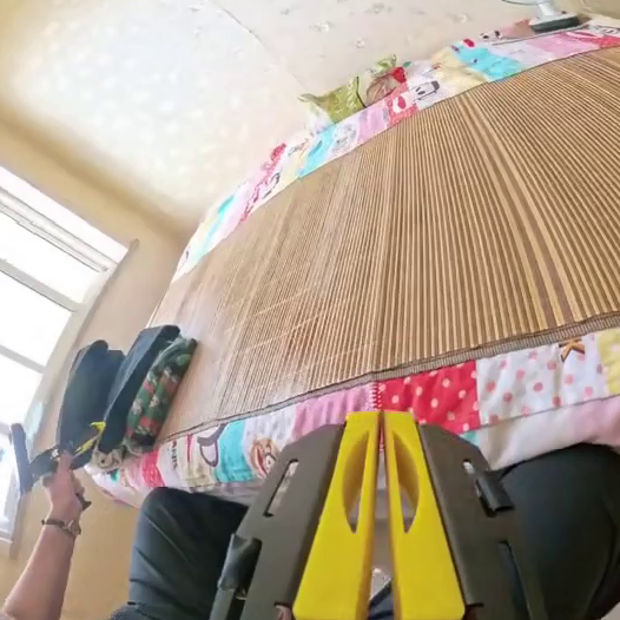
The z-distance from the camera to the surface at (338, 203) is 81.4 cm.
Of the surface at (457, 426) and the surface at (341, 311), the more distant from the viewpoint is the surface at (341, 311).
Along the camera's viewing axis, the surface at (211, 395) is 69.6 cm out.
Comparing the surface at (209, 238) with the surface at (546, 350), the nearer to the camera is the surface at (546, 350).
The camera depth at the surface at (547, 428) is 23.3 cm.
distance from the surface at (211, 395) to the surface at (457, 426) is roughly 54.8 cm
